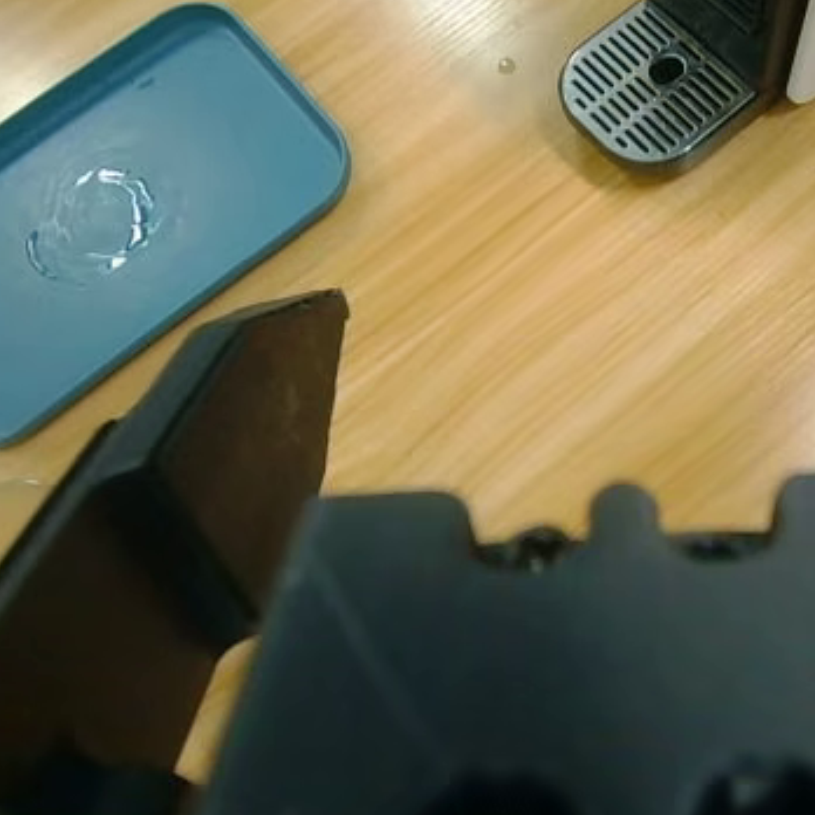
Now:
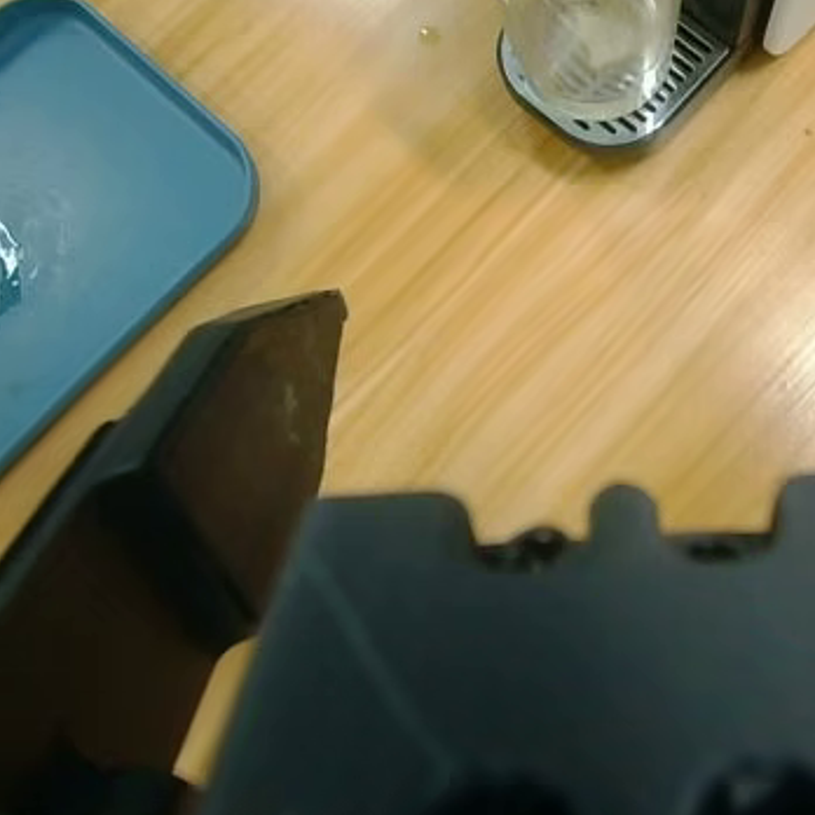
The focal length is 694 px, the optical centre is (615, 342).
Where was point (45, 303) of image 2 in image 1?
[165, 245]
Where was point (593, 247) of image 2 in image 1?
[620, 248]
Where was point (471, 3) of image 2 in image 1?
[545, 42]
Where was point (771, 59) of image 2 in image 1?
[794, 107]
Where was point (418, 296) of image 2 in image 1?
[466, 274]
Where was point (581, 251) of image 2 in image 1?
[610, 251]
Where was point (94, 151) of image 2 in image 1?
[224, 131]
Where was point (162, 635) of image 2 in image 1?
on the gripper
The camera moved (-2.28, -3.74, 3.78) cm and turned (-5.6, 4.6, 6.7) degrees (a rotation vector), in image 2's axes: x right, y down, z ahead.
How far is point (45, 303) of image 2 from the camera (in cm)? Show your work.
In image 1: (165, 245)
Lens distortion: small
Without the rotation = (165, 245) rotated by (5.6, -4.6, -6.7) degrees = (60, 228)
Disparity in y = 228 - 303 = -75 px
Pixels from centre = 228 - 342 = -114 px
Depth = (focal length × move down - pixels from centre × move ahead) / disparity = (694 × (-3.74) - (-114) × 3.78) / (-75) = (-2595.56 - (-430.92)) / (-75) = -2164.64 / (-75) = 28.9 cm
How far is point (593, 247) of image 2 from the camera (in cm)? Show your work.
In image 1: (620, 248)
Lens distortion: small
Without the rotation = (620, 248) rotated by (5.6, -4.6, -6.7) degrees = (549, 181)
Disparity in y = 181 - 247 = -66 px
Pixels from centre = 181 - 342 = -161 px
Depth = (focal length × move down - pixels from centre × move ahead) / disparity = (694 × (-3.74) - (-161) × 3.78) / (-66) = (-2595.56 - (-608.58)) / (-66) = -1986.98 / (-66) = 30.1 cm
